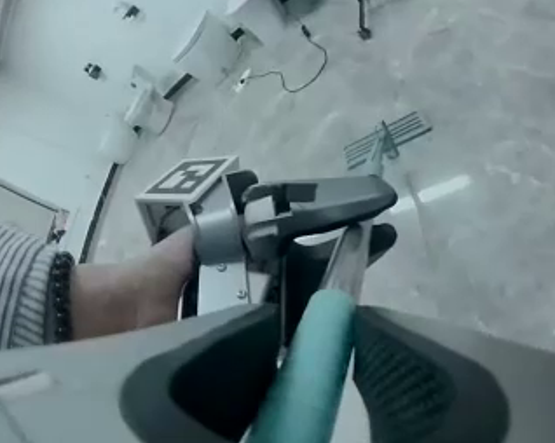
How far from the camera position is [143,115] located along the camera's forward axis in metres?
2.820

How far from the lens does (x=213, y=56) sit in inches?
82.10

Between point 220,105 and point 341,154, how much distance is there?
143.9cm

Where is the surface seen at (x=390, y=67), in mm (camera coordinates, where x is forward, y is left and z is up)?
(988, -501, 691)

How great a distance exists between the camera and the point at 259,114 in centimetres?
158.5

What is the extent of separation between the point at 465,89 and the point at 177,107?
3.070 m

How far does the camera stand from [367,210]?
0.168m

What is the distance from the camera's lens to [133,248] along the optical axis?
235.9 cm

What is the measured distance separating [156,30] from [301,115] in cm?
246.5

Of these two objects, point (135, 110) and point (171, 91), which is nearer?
point (135, 110)

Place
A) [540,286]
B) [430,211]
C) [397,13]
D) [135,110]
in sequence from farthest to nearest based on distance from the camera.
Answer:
[135,110] > [397,13] > [430,211] > [540,286]

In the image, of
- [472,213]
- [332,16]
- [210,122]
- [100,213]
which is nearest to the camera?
[472,213]

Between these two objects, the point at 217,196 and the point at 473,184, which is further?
the point at 473,184

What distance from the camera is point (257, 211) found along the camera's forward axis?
0.179 m

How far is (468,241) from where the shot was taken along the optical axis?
623 mm

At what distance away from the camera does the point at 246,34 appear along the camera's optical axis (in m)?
2.349

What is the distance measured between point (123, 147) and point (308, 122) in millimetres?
3298

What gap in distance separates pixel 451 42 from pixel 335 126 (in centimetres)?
63.7

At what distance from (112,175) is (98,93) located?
122.3 centimetres

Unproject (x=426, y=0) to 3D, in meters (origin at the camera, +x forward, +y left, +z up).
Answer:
(0.940, -0.760, 1.138)

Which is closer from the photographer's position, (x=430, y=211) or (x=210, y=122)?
(x=430, y=211)

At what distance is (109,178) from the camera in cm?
371.8

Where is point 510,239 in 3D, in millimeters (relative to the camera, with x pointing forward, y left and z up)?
(544, -604, -73)
